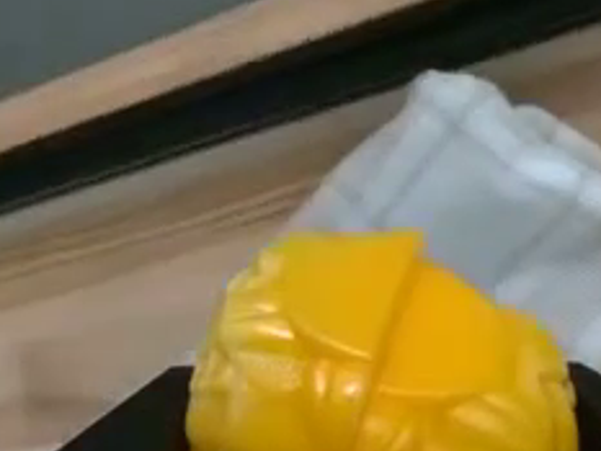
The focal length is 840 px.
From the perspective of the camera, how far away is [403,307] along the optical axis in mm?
90

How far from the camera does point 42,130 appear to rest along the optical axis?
0.325 m

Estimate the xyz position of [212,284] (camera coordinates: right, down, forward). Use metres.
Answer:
(-0.031, 0.022, 0.303)

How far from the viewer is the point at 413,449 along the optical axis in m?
0.080

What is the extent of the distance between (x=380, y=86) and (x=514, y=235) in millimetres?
72

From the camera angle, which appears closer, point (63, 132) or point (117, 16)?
point (63, 132)

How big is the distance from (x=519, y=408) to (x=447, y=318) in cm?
1.2

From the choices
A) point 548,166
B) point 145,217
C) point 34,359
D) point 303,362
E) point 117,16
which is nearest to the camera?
point 303,362

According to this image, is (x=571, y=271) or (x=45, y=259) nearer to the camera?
(x=571, y=271)

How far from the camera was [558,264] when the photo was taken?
23.3cm

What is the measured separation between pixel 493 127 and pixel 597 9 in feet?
0.177

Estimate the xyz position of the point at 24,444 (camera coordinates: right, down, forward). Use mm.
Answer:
(-113, 90, 341)

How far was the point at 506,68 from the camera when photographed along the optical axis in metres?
0.264

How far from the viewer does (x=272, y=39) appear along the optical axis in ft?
0.942

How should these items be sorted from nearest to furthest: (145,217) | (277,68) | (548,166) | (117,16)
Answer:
(548,166), (277,68), (145,217), (117,16)

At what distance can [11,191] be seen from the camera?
33.6 centimetres

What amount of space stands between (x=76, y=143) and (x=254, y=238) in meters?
0.083

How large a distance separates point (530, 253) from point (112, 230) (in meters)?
0.162

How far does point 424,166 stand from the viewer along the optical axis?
23.6 centimetres

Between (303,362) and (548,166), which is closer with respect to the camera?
(303,362)

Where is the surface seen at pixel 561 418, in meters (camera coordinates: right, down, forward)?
(0.028, 0.020, 0.088)

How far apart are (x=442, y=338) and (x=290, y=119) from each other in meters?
0.210

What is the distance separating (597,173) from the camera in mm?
232
